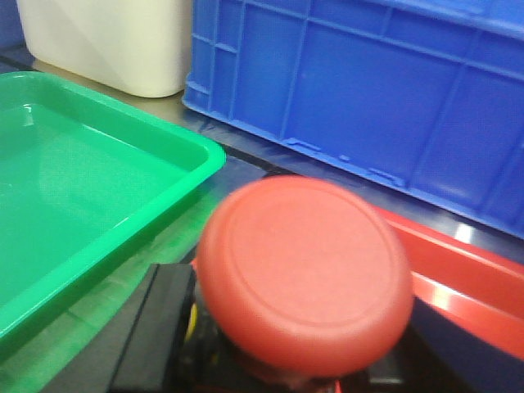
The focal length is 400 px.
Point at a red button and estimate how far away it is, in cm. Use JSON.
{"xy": [304, 276], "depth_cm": 7.2}
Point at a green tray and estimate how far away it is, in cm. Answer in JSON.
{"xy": [93, 167], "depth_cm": 35.1}
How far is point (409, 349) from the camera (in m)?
0.08
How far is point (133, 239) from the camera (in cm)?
26.7
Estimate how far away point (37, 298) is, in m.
0.20
